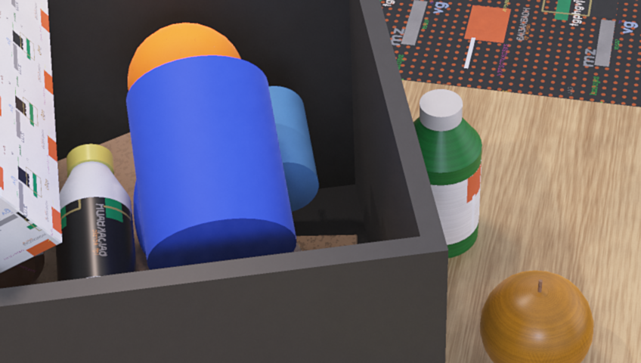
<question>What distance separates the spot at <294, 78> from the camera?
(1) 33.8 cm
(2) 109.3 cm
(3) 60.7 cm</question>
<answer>2</answer>
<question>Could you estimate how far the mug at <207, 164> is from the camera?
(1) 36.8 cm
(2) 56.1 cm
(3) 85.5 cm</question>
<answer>3</answer>
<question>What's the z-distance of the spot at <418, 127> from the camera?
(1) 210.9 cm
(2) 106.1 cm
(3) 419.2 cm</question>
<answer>2</answer>
